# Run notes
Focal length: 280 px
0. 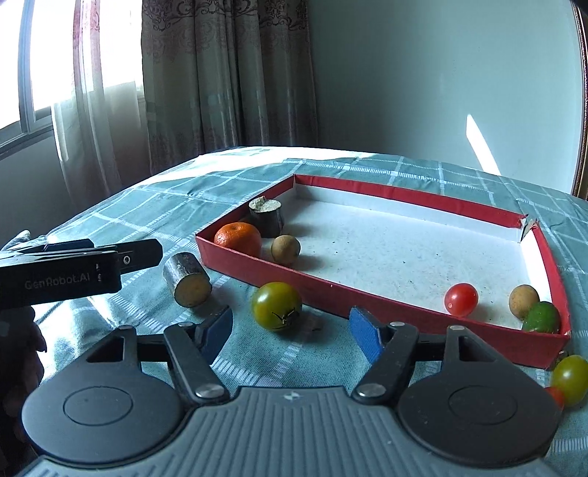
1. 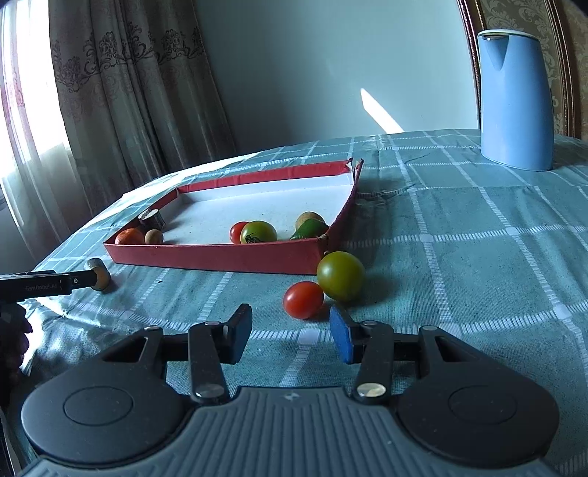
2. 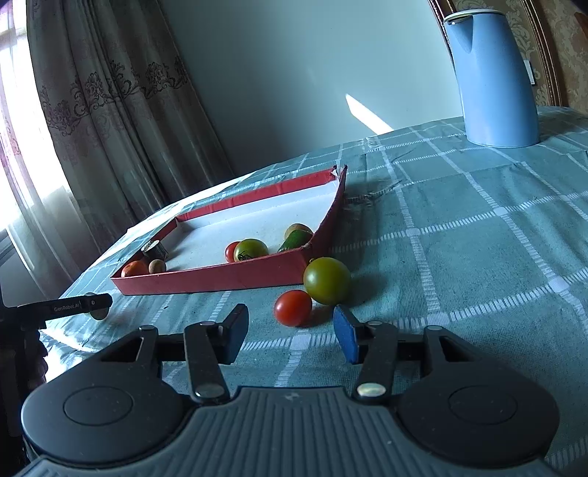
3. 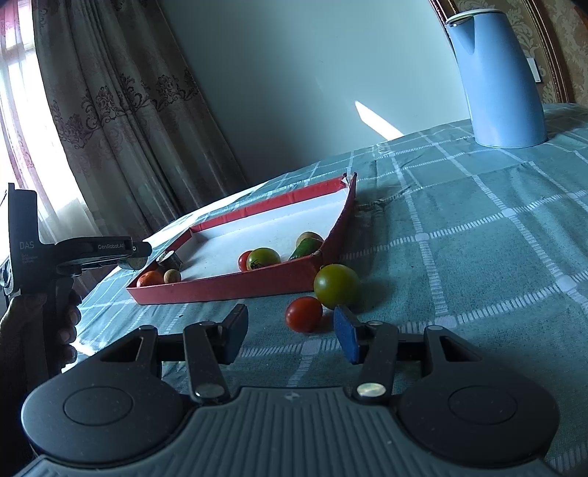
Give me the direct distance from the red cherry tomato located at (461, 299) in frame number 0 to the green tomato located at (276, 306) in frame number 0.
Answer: 13.1 cm
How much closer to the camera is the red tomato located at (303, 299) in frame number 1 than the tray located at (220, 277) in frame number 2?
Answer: 7.4 cm
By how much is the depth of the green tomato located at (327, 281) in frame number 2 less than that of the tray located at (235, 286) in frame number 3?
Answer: 7.5 cm
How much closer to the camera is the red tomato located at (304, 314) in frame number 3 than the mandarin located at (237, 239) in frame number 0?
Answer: 5.0 cm
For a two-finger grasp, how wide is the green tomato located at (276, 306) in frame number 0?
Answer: 3.4 cm
